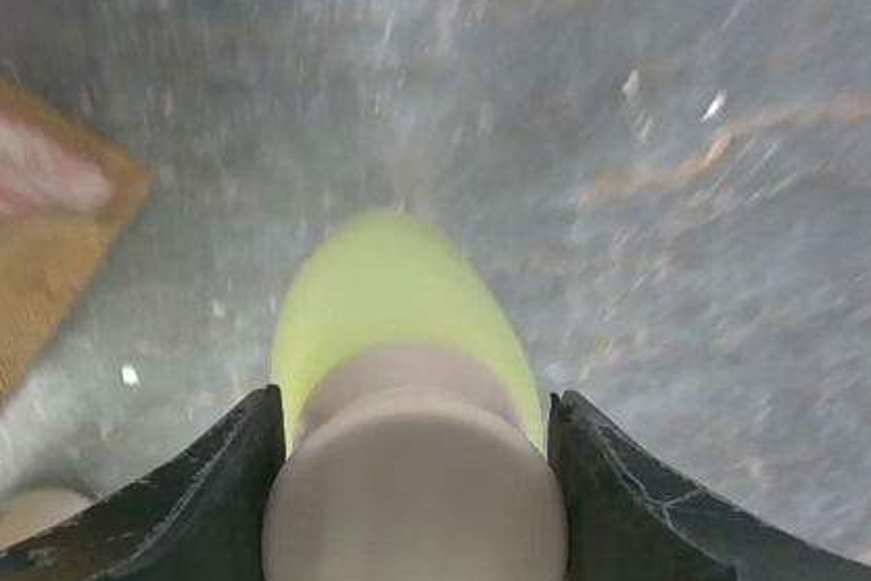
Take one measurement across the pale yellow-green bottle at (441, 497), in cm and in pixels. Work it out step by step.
Physical size ≈ 4.3 cm
Edges: (272, 497), (560, 497)
Apparent size = 560 − 272 = 288 px
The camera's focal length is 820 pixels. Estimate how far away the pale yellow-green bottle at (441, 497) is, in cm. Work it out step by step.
Distance from the camera = focal length × physical size / apparent size = 820 × 4.3 / 288 = 12.2 cm
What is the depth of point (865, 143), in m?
0.438
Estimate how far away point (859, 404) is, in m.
0.483
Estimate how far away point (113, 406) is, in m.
0.408
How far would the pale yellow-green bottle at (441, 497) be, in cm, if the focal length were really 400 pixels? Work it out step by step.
Distance from the camera = focal length × physical size / apparent size = 400 × 4.3 / 288 = 6.0 cm
